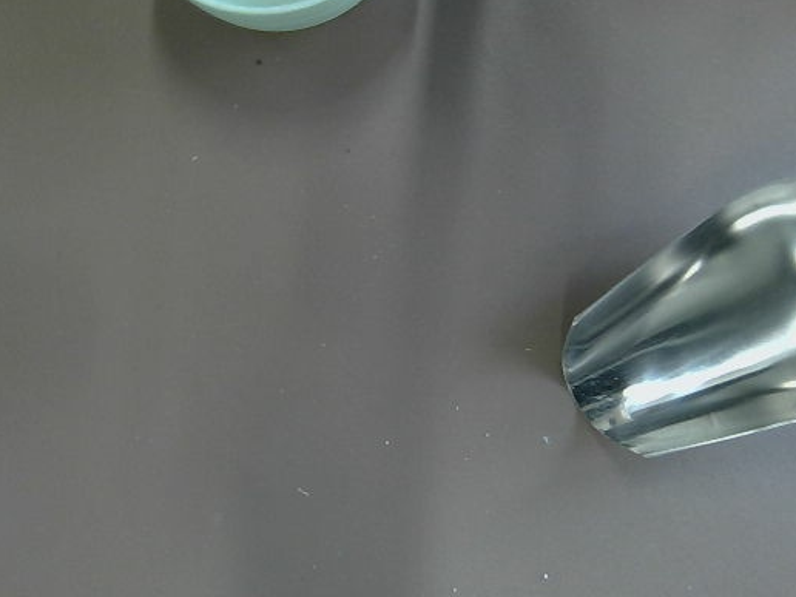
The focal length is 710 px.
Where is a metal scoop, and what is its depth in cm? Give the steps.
Pixel: (736, 318)
Endpoints: (704, 220), (759, 431)
Size in the image = sqrt((759 - 704)^2 + (431 - 220)^2) = 218 px
Actual size ≈ 9.4 cm
Distance from the camera = focal length * actual size / size in the image = 710 * 9.4 / 218 = 30.6 cm
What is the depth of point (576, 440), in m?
0.334
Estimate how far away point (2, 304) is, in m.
0.364
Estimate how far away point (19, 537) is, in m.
0.354
